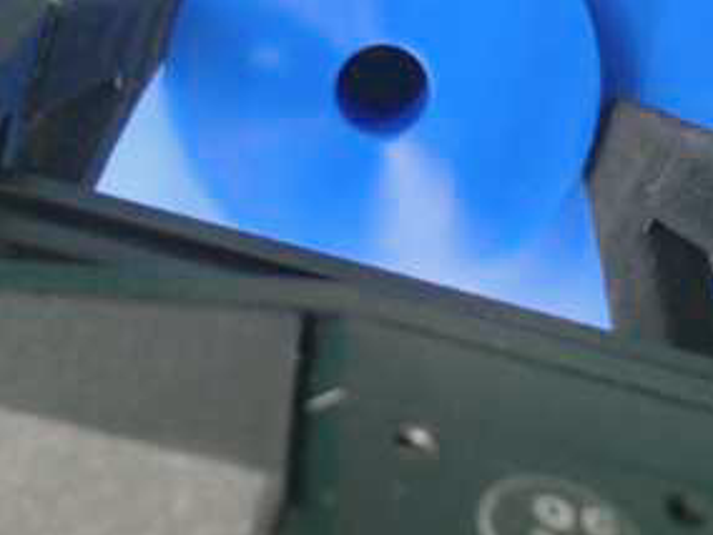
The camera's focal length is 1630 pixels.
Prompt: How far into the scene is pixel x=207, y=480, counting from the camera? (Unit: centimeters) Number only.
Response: 8.9

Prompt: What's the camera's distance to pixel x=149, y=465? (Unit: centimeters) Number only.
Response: 8.9

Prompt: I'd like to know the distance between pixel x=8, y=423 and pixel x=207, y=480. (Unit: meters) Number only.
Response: 0.011

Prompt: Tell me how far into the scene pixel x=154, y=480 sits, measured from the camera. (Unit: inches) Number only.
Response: 3.5

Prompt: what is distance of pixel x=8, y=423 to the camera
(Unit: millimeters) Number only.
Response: 90

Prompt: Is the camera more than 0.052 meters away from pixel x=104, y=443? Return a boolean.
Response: True

